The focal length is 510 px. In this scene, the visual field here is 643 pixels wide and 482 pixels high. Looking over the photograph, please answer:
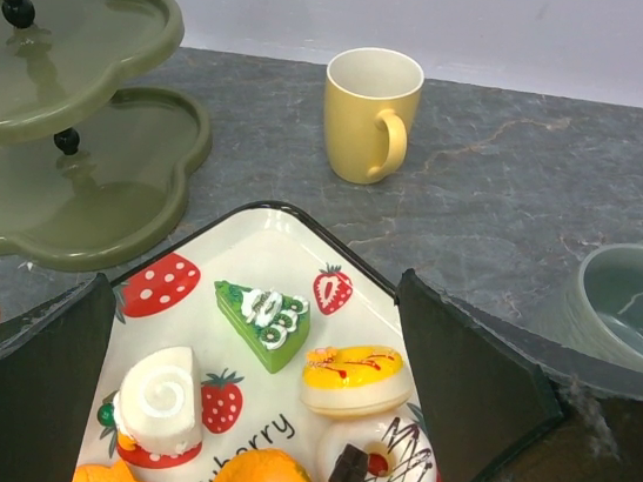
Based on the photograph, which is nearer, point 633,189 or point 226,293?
point 226,293

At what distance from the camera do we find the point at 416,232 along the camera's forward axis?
0.451 meters

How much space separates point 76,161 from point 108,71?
163 mm

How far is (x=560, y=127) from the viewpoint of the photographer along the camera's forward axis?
22.16 inches

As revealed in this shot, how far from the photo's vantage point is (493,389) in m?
0.095

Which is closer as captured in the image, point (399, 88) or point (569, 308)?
point (569, 308)

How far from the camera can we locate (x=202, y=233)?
0.412 meters

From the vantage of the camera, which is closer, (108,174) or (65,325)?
(65,325)

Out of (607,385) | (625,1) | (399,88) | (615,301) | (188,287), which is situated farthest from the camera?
(625,1)

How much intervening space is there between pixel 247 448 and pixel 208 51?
0.498 m

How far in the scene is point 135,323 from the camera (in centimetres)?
36.6

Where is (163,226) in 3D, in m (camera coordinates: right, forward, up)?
(-0.134, 0.417, 0.012)

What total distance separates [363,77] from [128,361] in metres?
0.308

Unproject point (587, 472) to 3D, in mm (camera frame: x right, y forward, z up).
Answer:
(34, 70, -30)

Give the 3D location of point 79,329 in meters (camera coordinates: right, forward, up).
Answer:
(-0.058, 0.115, -0.021)

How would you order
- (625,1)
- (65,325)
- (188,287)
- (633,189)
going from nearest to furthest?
1. (65,325)
2. (188,287)
3. (633,189)
4. (625,1)

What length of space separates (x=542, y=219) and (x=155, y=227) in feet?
1.104

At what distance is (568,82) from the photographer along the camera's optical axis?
2.017 feet

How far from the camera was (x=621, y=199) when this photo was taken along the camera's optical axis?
495 millimetres

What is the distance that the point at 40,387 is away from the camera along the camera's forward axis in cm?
9.5

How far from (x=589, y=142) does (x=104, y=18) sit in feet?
1.589

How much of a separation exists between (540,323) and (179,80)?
460 mm

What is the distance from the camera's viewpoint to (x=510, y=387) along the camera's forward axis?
89 millimetres
